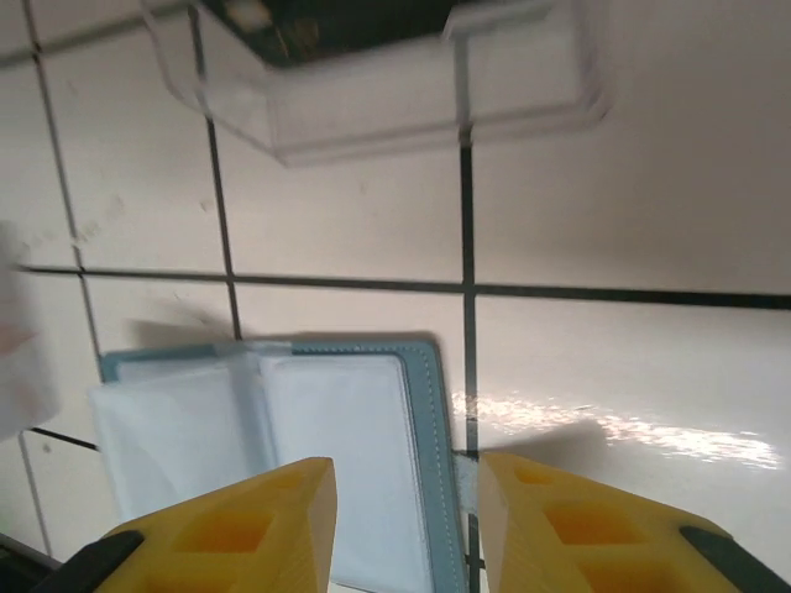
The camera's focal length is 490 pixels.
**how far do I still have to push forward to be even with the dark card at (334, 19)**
7.9 centimetres

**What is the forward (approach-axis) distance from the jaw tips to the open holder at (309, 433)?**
7.3 centimetres

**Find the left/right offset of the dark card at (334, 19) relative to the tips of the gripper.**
1.8 centimetres left

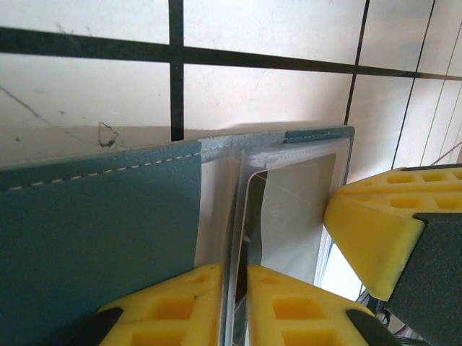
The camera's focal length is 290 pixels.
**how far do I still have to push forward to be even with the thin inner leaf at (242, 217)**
0.5 centimetres

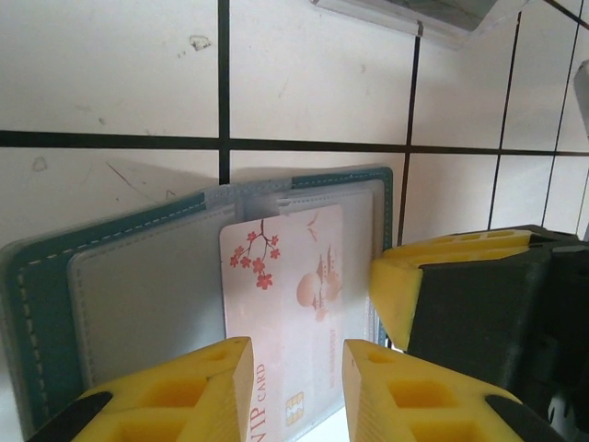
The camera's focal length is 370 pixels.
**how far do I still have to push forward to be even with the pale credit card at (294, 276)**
4.2 centimetres

